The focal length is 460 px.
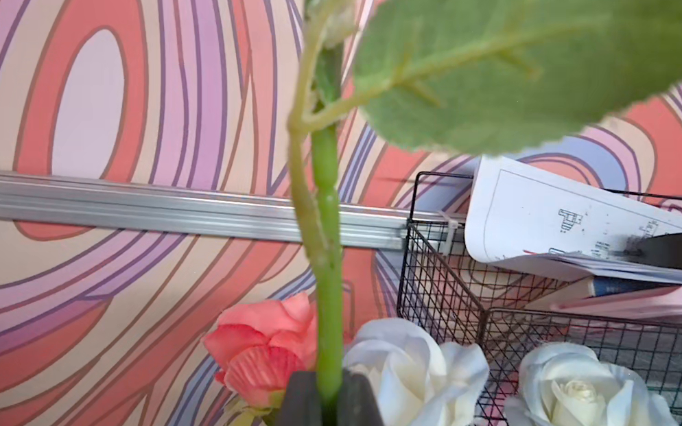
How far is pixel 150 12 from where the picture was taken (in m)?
0.38

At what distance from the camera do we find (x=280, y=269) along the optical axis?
1.553 feet

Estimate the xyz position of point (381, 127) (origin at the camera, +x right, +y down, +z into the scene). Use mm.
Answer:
(6, -12, 68)

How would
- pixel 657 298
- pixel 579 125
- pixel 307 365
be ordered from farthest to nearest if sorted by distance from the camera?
pixel 657 298, pixel 307 365, pixel 579 125

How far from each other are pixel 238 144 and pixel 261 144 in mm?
21

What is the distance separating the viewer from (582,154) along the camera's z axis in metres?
0.49

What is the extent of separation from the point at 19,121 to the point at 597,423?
458mm

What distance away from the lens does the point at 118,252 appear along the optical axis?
1.419 ft

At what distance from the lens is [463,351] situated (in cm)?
21.9

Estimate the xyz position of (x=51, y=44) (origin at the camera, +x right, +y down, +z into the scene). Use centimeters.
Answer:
(-24.6, -13.4, 36.6)

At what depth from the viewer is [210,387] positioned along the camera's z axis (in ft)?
1.62

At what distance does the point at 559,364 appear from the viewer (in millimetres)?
286

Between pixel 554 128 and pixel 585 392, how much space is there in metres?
0.25

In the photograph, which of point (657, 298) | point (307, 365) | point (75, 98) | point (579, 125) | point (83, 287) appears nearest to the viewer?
point (579, 125)

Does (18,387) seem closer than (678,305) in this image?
No

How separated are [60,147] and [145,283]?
141 mm

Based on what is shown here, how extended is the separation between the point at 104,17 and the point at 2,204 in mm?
166

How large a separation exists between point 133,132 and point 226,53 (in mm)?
107

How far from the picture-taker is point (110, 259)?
1.420 feet

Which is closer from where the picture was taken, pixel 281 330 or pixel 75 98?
pixel 281 330

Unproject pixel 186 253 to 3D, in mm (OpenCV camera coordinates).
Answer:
(-148, 34, 447)

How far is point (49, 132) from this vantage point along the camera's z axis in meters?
0.39

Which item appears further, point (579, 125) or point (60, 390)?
point (60, 390)
